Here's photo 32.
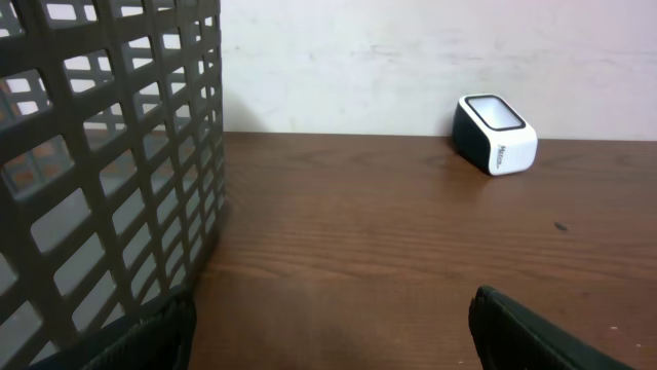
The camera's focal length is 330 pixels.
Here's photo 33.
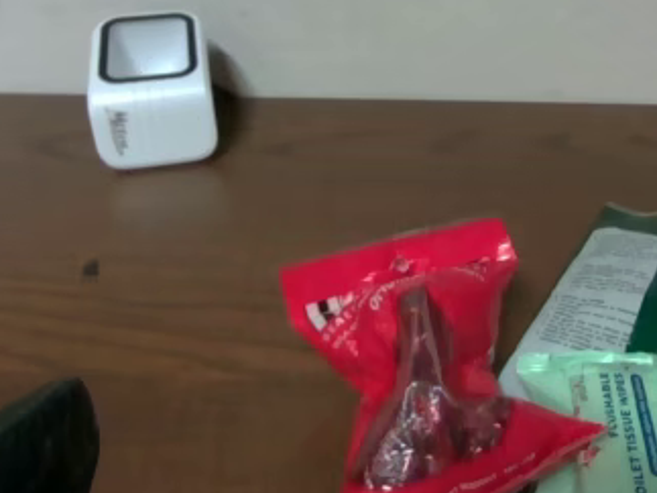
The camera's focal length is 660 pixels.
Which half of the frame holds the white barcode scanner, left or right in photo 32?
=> right
